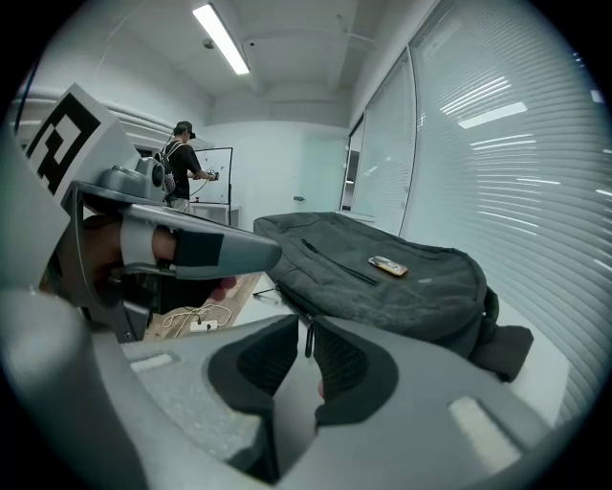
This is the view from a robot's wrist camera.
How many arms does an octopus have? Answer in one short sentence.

An octopus has eight arms.

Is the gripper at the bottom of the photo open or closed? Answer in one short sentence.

It is nearly closed, with its black tips close together.

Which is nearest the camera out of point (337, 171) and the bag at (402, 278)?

The bag at (402, 278)

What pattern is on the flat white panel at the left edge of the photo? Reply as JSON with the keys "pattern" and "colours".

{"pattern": "blocky square marker", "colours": ["black", "white"]}

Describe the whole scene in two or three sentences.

A wide, rounded view shows a white room with a dark backpack lying on a pale table and a small yellowish item resting on top of it. A person in dark clothes and a cap stands in the background near a whiteboard. Glass panels with blinds run along the right side, and a long light is on overhead.

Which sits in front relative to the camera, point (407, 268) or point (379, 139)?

Point (407, 268)

